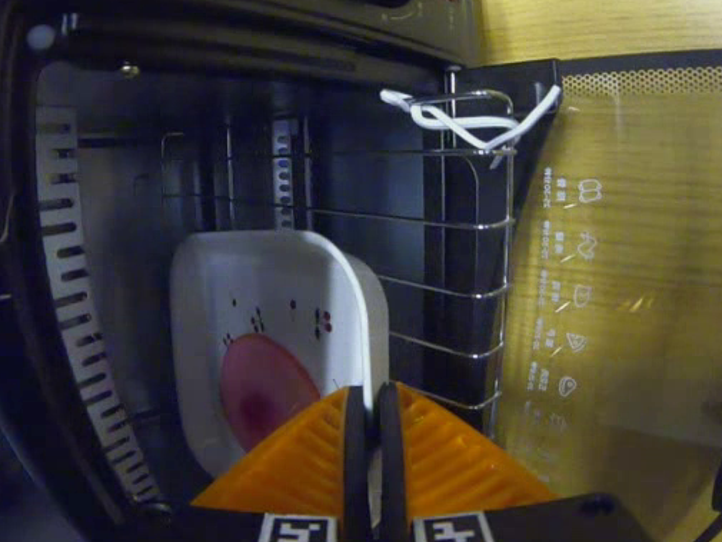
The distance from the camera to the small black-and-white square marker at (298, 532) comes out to 7.0cm.
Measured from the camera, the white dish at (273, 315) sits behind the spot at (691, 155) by 5.5cm.
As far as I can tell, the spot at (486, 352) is 17.5cm from the camera.
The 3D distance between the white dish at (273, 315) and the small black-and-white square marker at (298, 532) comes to 13.0cm.
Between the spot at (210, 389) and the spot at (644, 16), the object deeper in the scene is the spot at (210, 389).
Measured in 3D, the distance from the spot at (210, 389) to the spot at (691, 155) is 25.5cm.
